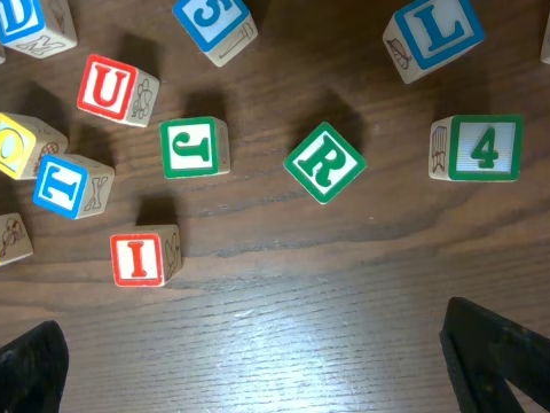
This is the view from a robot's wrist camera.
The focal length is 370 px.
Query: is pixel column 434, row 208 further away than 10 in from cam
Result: no
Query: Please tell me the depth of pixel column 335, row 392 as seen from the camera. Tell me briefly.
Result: Around 9.0 in.
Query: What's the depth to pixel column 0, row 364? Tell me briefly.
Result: 2.7 in or so.
